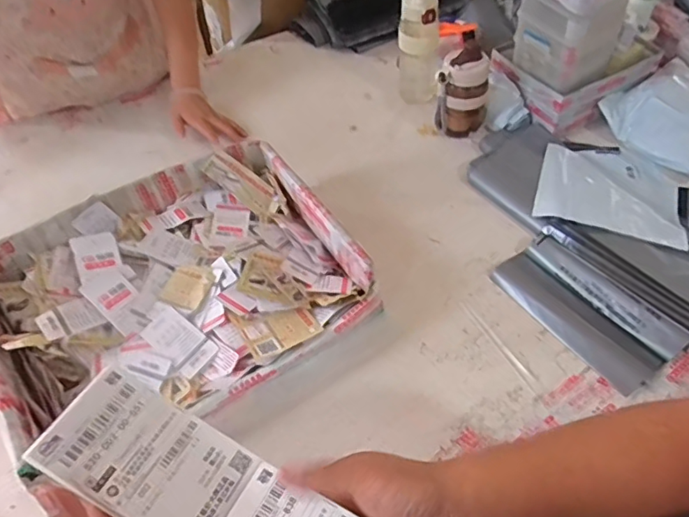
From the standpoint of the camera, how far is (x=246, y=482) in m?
0.393

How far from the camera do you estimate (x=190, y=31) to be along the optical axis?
1.088m

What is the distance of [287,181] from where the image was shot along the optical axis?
849 mm

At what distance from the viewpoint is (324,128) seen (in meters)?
1.113

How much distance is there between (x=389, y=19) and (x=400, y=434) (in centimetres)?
94.0

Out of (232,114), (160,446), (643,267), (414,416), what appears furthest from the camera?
(232,114)

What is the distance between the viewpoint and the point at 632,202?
0.894 meters

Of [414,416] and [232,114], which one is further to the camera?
[232,114]

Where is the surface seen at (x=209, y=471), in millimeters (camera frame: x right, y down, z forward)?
(-95, 152, 390)

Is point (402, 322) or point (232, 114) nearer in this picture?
point (402, 322)

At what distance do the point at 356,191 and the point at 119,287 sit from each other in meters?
0.425

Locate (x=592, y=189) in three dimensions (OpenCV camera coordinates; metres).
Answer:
(0.434, -0.120, 0.915)

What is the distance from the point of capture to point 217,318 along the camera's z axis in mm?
739

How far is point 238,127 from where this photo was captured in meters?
1.096

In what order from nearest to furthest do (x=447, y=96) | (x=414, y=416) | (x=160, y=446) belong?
(x=160, y=446) → (x=414, y=416) → (x=447, y=96)

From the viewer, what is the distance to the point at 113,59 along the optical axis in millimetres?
1099

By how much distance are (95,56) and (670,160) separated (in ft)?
3.608

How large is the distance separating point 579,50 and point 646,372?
0.553 m

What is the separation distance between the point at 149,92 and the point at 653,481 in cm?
117.5

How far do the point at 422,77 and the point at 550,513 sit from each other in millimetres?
912

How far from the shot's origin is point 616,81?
3.259 ft

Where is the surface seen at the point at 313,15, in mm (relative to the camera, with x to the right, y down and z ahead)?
(-70, -563, 1272)
